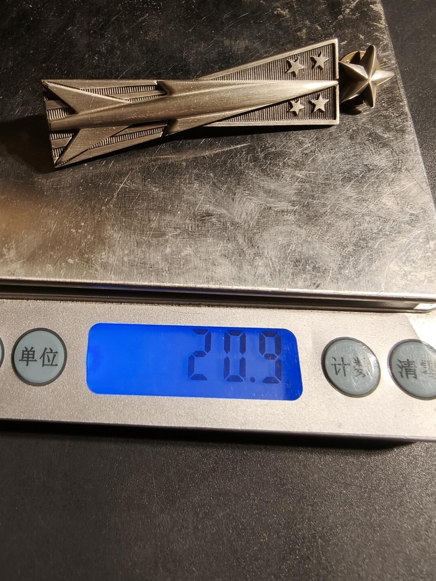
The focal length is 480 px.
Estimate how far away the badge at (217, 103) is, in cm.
10.6
